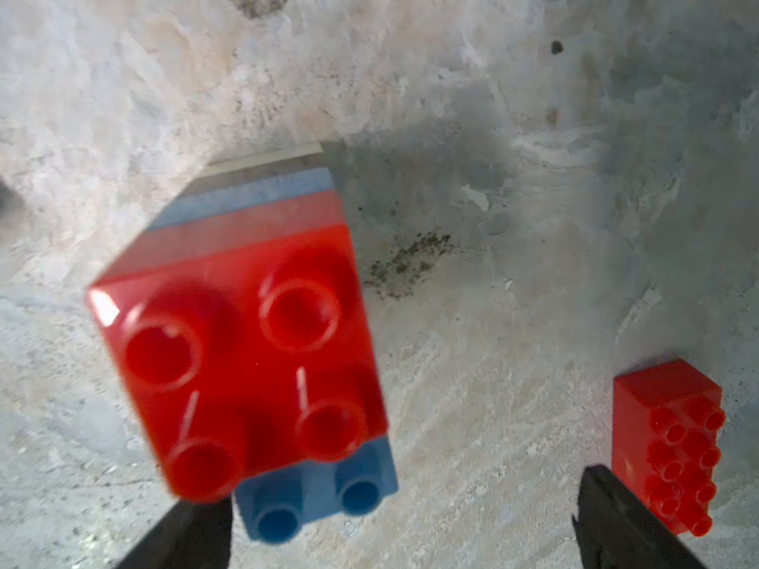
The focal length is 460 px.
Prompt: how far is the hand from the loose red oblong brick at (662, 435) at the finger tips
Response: 115 millimeters

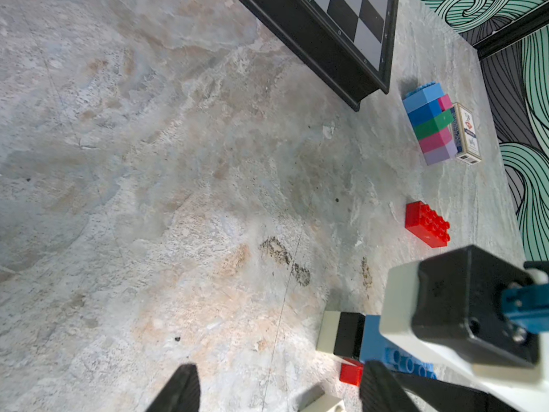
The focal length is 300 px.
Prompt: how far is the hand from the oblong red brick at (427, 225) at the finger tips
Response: 321 millimeters

